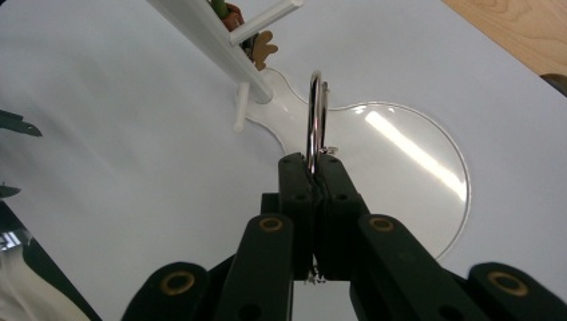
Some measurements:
- Distance of point (452, 225) from camera < 0.4 meters? Answer yes or no.
- yes
- Find a peg. Give the pixel, then the depth in meters.
- (269, 18), 0.15 meters
